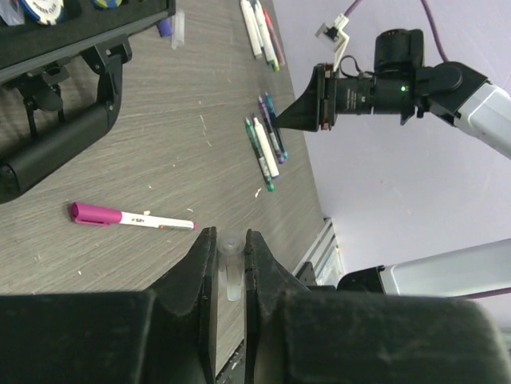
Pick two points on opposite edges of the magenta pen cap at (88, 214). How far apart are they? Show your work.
Actual size ≈ 4.0 cm
Endpoints: (70, 211), (120, 221)
Apparent size = sqrt((120 - 70)^2 + (221 - 211)^2) = 51 px
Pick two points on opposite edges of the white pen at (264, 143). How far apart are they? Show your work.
Actual size ≈ 10.9 cm
Endpoints: (254, 113), (276, 179)
Apparent size = sqrt((276 - 254)^2 + (179 - 113)^2) = 70 px
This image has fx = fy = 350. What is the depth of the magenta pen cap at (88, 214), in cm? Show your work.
Distance = focal length * actual size / apparent size = 350 * 4.0 / 51 = 27.5 cm
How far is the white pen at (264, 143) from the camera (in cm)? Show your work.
Distance = focal length * actual size / apparent size = 350 * 10.9 / 70 = 54.5 cm
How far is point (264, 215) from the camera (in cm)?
52.6
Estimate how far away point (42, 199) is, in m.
0.23
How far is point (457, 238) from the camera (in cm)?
70.3
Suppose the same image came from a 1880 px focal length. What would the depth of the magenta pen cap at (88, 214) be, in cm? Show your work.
Distance = focal length * actual size / apparent size = 1880 * 4.0 / 51 = 147.5 cm
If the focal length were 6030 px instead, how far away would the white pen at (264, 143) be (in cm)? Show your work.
Distance = focal length * actual size / apparent size = 6030 * 10.9 / 70 = 939.0 cm
